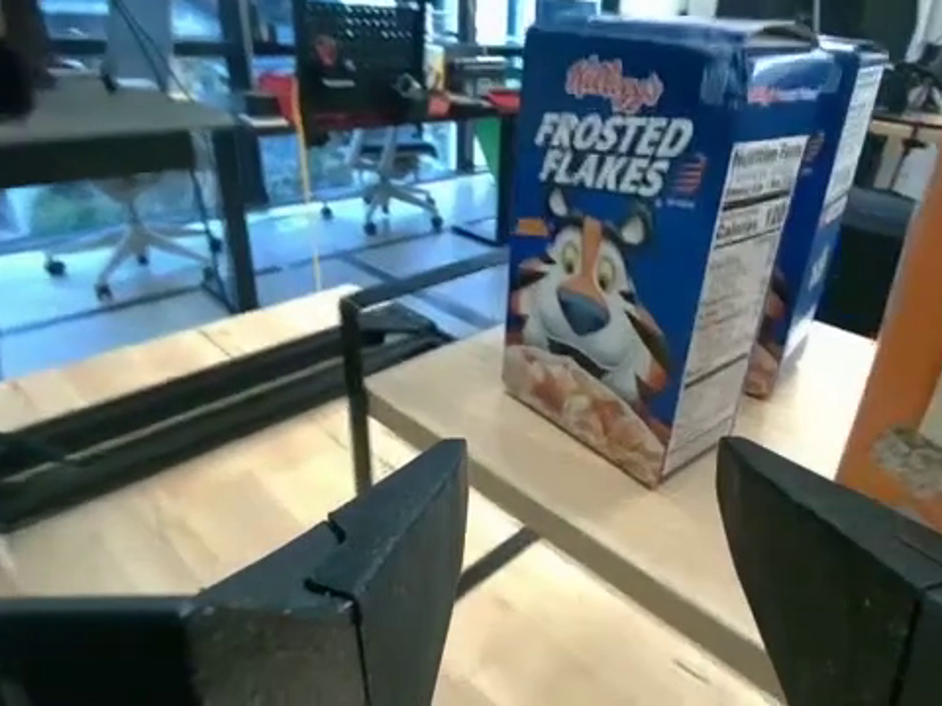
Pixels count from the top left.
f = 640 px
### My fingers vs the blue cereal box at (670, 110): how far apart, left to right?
0.021 m right.

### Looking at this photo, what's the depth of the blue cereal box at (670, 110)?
About 0.153 m.

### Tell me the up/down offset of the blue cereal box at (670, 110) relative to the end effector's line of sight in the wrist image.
0.057 m up.

